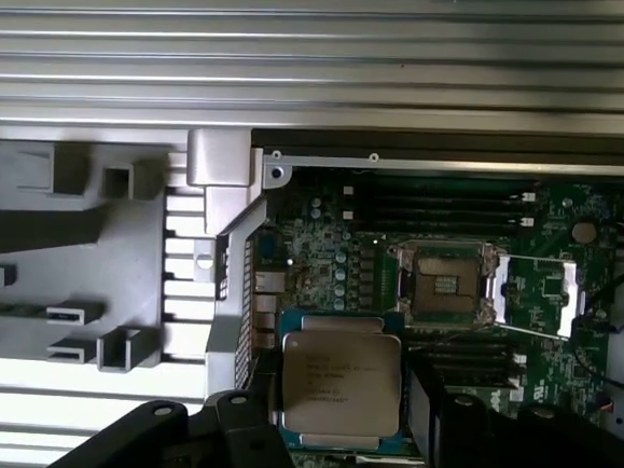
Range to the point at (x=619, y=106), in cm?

38 cm

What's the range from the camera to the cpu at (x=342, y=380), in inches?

5 in

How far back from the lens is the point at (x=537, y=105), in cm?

38 cm

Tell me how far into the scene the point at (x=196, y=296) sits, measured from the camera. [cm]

39 cm

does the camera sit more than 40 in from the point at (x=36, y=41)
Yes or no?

no

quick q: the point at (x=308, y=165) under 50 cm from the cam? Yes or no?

yes

